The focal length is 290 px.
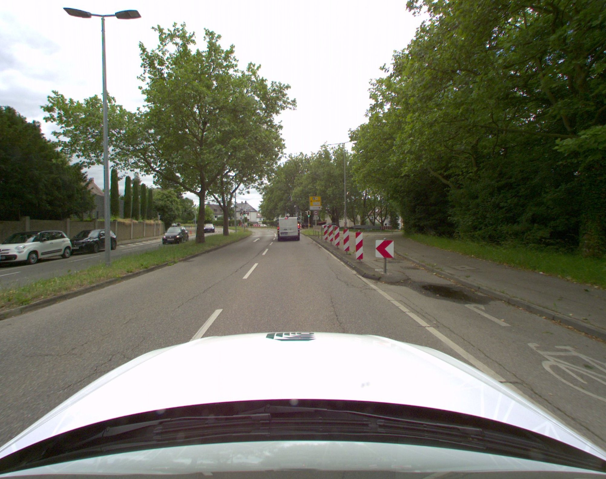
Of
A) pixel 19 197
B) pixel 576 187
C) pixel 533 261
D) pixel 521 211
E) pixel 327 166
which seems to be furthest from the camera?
pixel 327 166

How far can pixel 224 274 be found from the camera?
351 inches

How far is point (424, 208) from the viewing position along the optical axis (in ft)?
75.1

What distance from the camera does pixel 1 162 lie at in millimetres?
15157

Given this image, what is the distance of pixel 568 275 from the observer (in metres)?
7.27

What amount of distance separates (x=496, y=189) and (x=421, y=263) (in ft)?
20.2

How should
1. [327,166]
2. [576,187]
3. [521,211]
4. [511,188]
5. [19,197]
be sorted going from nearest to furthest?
[576,187]
[521,211]
[511,188]
[19,197]
[327,166]

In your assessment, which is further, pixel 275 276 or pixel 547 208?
pixel 547 208

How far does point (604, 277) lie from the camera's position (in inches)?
257

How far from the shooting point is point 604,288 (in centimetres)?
624

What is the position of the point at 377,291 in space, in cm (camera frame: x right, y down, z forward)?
(160, 110, 663)

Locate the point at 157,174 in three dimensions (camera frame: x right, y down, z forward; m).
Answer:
(-11.21, -4.93, 21.51)

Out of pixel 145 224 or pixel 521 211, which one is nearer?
pixel 521 211

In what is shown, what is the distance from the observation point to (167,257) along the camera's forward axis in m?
11.9

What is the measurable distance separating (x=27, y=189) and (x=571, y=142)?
25.0 metres

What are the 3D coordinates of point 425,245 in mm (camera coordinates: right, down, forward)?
(6783, 292, 16958)

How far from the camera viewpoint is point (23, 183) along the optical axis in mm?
16501

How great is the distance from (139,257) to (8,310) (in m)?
5.88

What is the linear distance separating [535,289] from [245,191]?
30.3 metres

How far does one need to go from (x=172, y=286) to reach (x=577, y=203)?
13.2 metres

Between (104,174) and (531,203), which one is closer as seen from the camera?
(104,174)

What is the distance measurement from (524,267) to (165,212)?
50.6 meters

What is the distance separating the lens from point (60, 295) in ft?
20.1
